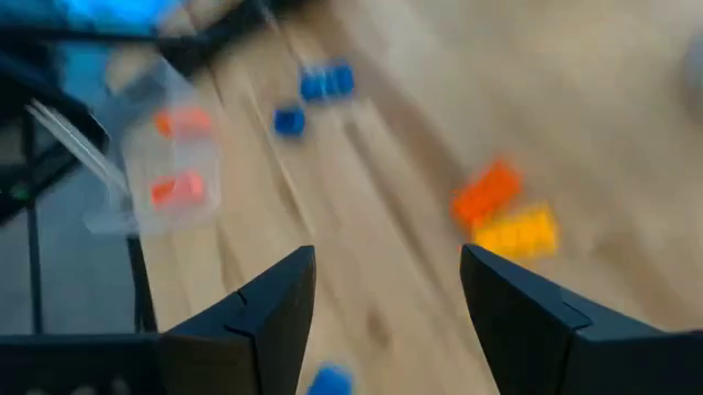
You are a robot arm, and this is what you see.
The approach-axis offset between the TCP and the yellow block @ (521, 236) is 17.5 cm.
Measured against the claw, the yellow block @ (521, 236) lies right.
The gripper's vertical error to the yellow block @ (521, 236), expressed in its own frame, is 8.0 cm down.
